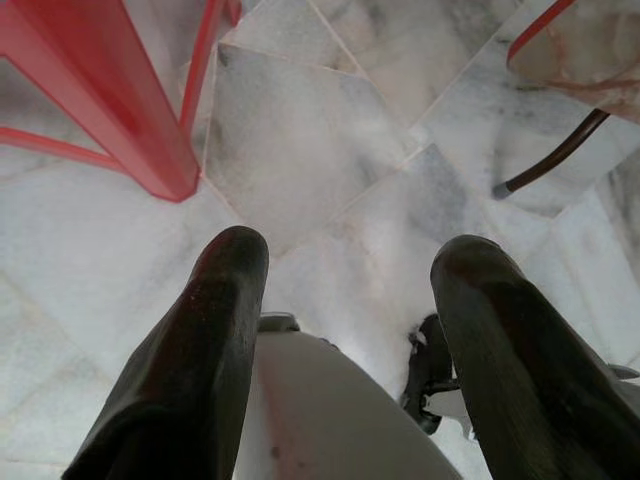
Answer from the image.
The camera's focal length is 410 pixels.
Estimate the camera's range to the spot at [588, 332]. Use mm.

roughly 739 millimeters

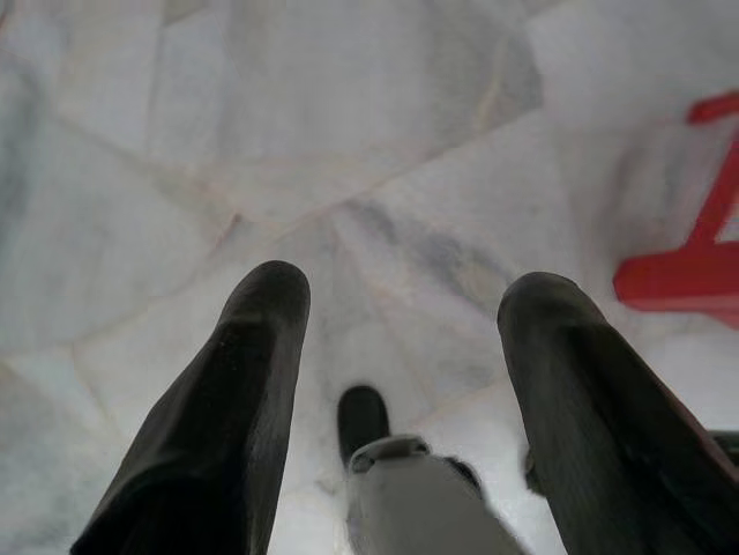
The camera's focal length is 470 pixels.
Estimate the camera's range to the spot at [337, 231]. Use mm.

roughly 657 millimeters

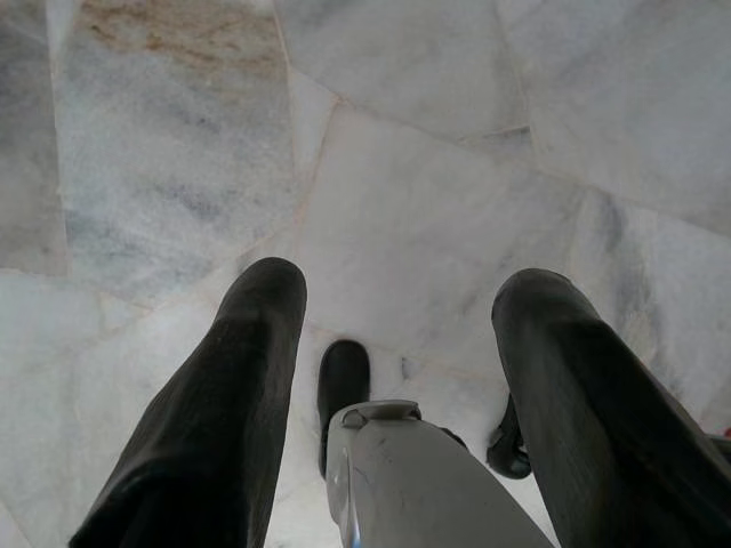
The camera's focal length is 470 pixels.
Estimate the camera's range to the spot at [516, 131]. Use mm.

roughly 669 millimeters

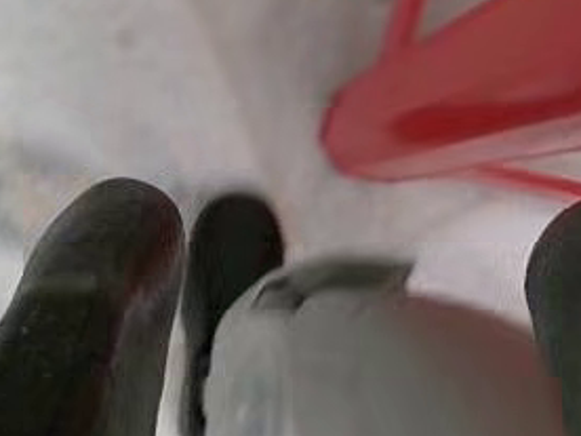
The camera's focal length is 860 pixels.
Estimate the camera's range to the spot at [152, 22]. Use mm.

roughly 617 millimeters

